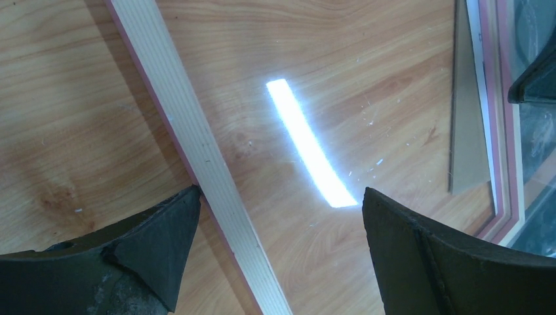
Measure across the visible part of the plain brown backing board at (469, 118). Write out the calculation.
Physical size ≈ 17.0 cm
Edge pixels: (469, 26), (469, 188)
Apparent size = 188 − 26 = 162 px
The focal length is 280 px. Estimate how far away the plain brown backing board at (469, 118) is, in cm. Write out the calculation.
Distance = focal length × physical size / apparent size = 280 × 17.0 / 162 = 29.4 cm
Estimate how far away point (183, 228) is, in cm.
12.2
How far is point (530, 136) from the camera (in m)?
0.382
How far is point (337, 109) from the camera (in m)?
0.205
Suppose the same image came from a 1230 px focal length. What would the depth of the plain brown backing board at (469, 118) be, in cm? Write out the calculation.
Distance = focal length × physical size / apparent size = 1230 × 17.0 / 162 = 129.1 cm
